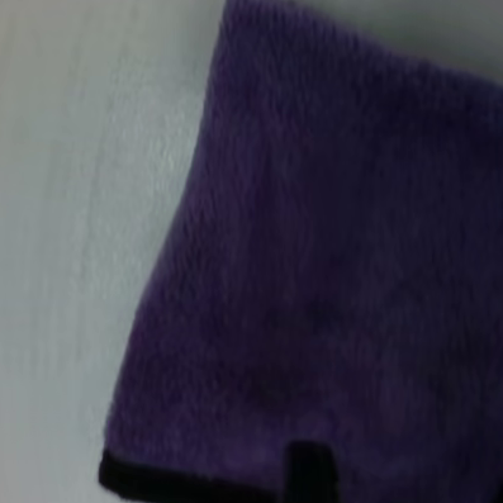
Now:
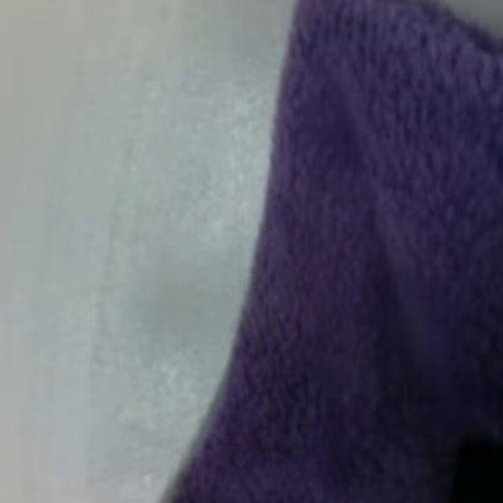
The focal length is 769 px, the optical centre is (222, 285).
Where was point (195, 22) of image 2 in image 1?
[131, 34]
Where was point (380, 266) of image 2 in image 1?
[257, 192]
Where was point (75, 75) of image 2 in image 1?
[52, 69]
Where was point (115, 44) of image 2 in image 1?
[79, 49]
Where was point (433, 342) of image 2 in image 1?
[293, 242]
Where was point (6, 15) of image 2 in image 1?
[6, 30]
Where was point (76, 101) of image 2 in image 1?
[53, 87]
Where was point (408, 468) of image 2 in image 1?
[281, 330]
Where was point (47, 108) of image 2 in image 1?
[33, 92]
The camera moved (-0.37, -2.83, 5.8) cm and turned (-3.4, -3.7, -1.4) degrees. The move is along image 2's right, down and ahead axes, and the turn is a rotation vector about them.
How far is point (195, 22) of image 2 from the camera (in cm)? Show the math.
Match in image 1: (131, 34)
Lens distortion: small
Corrected for the turn = (131, 34) rotated by (3.4, 3.7, 1.4) degrees = (186, -18)
Shift in y = -18 - 22 = -40 px
Pixels from centre = -18 - 285 = -303 px
Depth = (focal length * move down - pixels from centre * move ahead) / shift = (769 * (-2.83) - (-303) * 5.8) / (-40) = (-2176.27 - (-1757.4)) / (-40) = -418.87 / (-40) = 10.5 cm
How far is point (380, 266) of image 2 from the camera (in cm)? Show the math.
Match in image 1: (257, 192)
Lens distortion: small
Corrected for the turn = (257, 192) rotated by (3.4, 3.7, 1.4) degrees = (310, 146)
Shift in y = 146 - 266 = -120 px
Pixels from centre = 146 - 285 = -139 px
Depth = (focal length * move down - pixels from centre * move ahead) / shift = (769 * (-2.83) - (-139) * 5.8) / (-120) = (-2176.27 - (-806.2)) / (-120) = -1370.07 / (-120) = 11.4 cm
